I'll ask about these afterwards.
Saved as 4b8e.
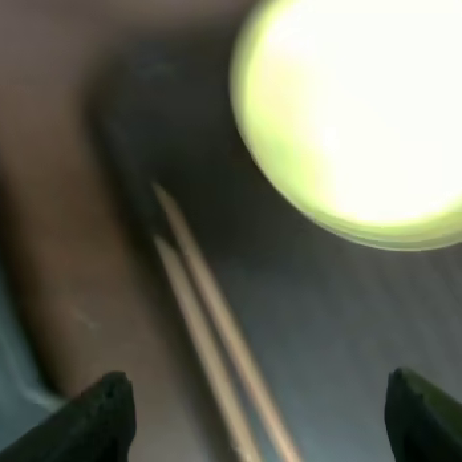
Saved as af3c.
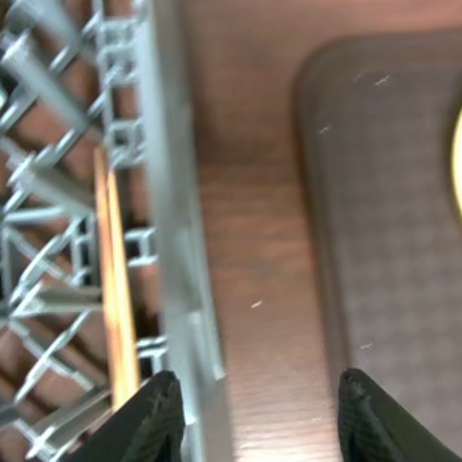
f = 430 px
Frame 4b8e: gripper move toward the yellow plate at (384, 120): 8.5 centimeters to the right; 1.9 centimeters up; 21.7 centimeters forward
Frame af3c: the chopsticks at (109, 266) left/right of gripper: left
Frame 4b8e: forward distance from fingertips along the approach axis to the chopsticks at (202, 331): 12.9 centimeters
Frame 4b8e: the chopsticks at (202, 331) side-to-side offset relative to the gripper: 2.9 centimeters to the left
